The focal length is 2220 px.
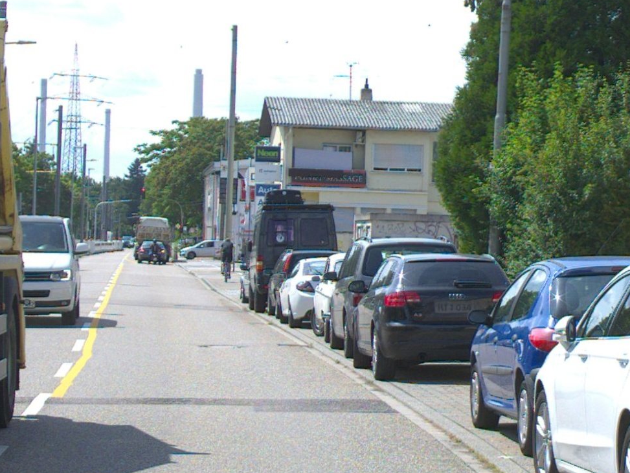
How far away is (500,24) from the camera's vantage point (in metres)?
61.6

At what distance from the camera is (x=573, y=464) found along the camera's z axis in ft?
45.0

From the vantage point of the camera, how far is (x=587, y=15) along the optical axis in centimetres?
5914

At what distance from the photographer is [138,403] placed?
21294 mm

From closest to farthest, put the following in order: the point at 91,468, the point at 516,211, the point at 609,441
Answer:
the point at 609,441 < the point at 91,468 < the point at 516,211

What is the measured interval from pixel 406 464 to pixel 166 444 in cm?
221

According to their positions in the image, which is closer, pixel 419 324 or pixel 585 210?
pixel 419 324

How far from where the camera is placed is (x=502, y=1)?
61549 mm

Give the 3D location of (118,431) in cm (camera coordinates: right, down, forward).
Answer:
(-160, 158, 1810)

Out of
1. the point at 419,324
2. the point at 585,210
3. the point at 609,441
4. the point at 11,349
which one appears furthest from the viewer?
the point at 585,210

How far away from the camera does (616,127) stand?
50.6m

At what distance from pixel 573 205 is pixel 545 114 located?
4992 mm

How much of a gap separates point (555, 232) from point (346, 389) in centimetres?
2922

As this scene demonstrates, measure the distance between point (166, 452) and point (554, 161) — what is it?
3563cm

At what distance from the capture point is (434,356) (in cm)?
2501

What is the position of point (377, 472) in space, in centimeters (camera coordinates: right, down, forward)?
(43, 160, 1507)

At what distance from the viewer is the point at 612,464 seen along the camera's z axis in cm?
1218

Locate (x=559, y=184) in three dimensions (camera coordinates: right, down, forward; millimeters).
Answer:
(5602, -1172, 50673)

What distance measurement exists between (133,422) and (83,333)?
16768 mm

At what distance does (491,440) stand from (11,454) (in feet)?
12.5

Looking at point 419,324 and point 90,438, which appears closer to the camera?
point 90,438

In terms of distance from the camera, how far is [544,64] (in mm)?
59073

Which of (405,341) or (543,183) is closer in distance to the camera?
(405,341)
